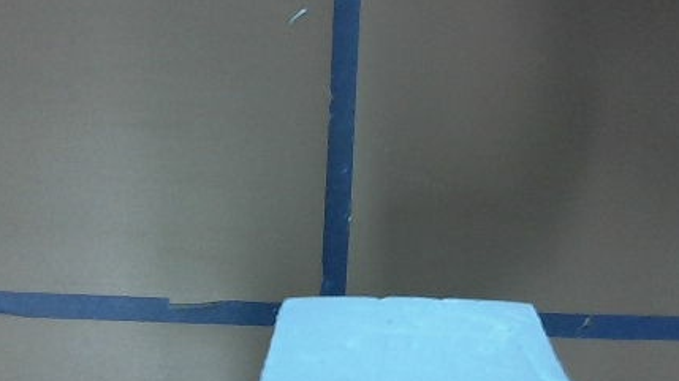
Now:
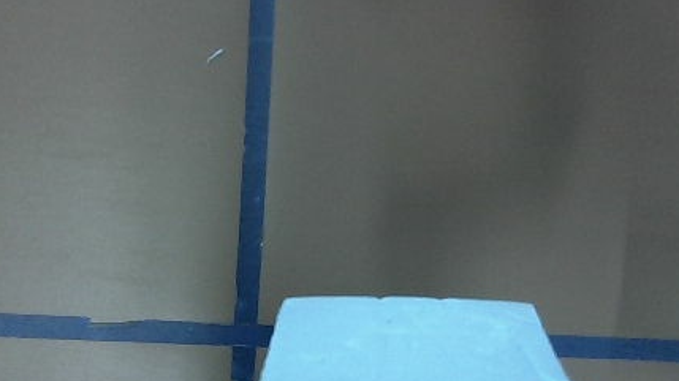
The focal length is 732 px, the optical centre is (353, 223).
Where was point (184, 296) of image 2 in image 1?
[268, 275]
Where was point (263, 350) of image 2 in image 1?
hidden
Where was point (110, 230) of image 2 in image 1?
[189, 205]
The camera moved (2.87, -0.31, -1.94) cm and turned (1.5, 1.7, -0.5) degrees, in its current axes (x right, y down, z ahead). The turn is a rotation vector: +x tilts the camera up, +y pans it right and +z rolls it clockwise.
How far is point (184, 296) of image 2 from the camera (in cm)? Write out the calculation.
In image 1: (268, 275)
Lens distortion: small
Corrected for the turn = (268, 275) rotated by (-1.5, -1.7, 0.5) degrees = (245, 294)
Disparity in x = 245 - 184 = 61 px
Pixels from centre = 245 - 353 = -108 px
Depth = (focal length · move right - pixels from centre · move ahead) / disparity = (732 · 2.87 - (-108) · (-1.94)) / 61 = (2100.84 - 209.52) / 61 = 1891.32 / 61 = 31.0 cm
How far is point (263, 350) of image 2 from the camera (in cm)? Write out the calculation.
In image 1: hidden, so can't triangulate
Depth ≈ 31.5 cm
